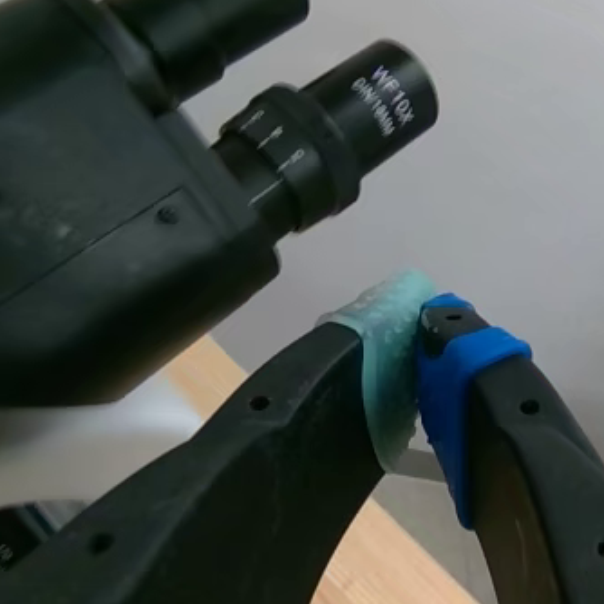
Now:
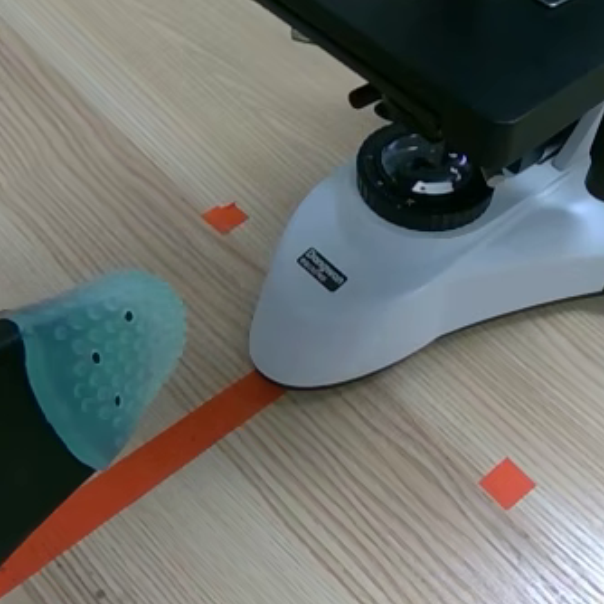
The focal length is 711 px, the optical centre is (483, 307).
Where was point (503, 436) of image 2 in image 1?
out of view
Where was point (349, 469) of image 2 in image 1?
out of view
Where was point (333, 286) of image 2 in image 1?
out of view
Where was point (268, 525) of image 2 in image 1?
out of view
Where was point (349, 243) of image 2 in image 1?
out of view
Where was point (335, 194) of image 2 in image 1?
out of view
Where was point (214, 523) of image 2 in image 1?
out of view
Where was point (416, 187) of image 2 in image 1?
out of view
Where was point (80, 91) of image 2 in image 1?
out of view
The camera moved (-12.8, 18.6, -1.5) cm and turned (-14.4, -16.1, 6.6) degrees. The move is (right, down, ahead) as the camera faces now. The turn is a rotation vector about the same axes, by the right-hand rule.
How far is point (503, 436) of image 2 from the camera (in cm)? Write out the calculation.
In image 1: out of view, so can't triangulate
Depth by eye: about 34.5 cm
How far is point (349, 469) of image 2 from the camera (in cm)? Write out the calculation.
In image 1: out of view, so can't triangulate
Depth by eye: about 32.2 cm
